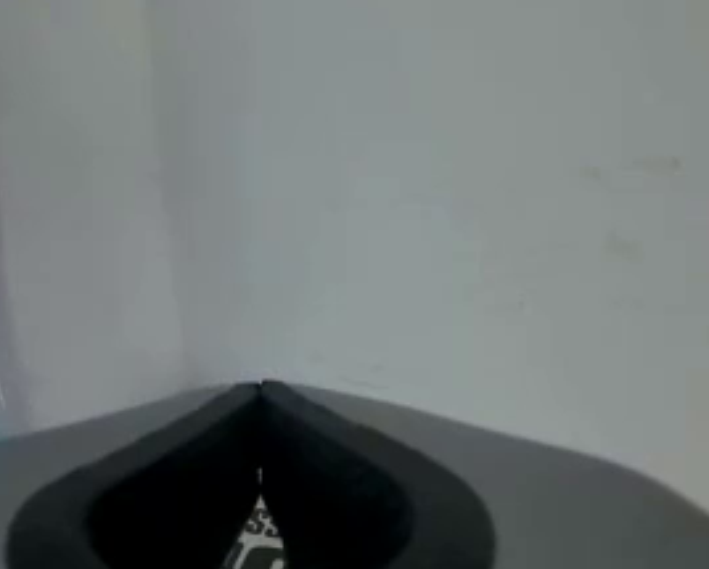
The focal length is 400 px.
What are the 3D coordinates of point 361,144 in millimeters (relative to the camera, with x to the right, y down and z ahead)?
(10, -135, 376)

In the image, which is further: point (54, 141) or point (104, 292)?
point (104, 292)

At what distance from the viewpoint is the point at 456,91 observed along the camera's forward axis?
314 millimetres

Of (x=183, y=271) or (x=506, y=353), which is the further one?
(x=183, y=271)

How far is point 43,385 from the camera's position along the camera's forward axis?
0.464 m

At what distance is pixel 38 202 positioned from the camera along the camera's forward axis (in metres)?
0.436

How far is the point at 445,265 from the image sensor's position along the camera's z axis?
0.364 metres

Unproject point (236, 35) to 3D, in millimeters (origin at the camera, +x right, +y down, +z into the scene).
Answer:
(-139, -311, 422)

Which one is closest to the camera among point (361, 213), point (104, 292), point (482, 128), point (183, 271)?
point (482, 128)

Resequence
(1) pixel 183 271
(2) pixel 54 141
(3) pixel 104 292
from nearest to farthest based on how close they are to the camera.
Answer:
1. (2) pixel 54 141
2. (3) pixel 104 292
3. (1) pixel 183 271

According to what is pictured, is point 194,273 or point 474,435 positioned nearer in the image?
point 474,435

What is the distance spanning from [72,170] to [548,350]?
0.618 metres

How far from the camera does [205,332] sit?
0.593 meters

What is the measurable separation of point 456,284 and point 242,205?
0.281 metres

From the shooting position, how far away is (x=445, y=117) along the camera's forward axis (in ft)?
1.068

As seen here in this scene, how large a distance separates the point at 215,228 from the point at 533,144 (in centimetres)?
40.6

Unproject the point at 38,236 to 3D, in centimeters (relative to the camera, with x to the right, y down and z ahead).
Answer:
(-43.1, -4.8, 44.1)

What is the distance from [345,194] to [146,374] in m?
0.449

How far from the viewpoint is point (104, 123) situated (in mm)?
499

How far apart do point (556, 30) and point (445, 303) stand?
24.2 centimetres

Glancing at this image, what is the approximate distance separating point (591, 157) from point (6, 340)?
673 millimetres

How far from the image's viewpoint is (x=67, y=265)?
481mm

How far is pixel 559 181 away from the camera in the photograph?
11.56 inches
